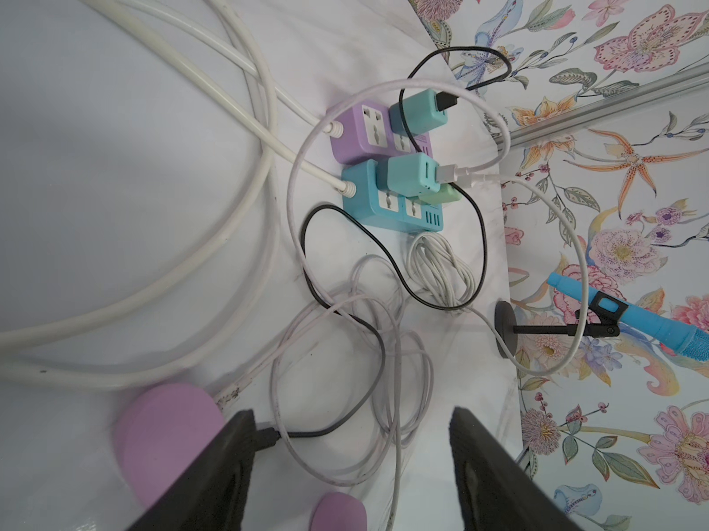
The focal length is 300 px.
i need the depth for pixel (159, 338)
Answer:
15.4 centimetres
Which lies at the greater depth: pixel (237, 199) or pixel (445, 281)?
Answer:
Pixel (445, 281)
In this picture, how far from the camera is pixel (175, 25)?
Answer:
17.3 centimetres
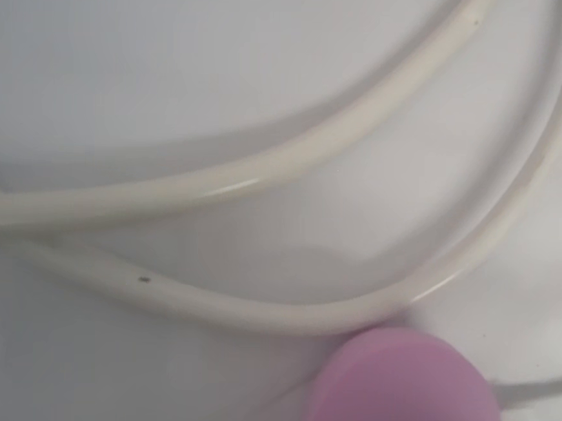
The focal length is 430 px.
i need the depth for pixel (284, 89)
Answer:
10.1 centimetres
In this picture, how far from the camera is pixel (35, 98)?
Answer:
9.8 centimetres
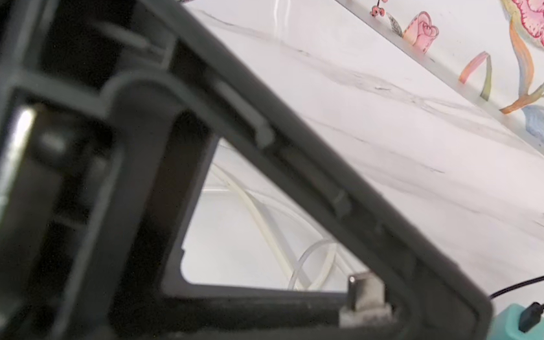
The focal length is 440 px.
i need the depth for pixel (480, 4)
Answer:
51.3 centimetres
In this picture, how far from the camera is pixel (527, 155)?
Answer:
48.3 centimetres
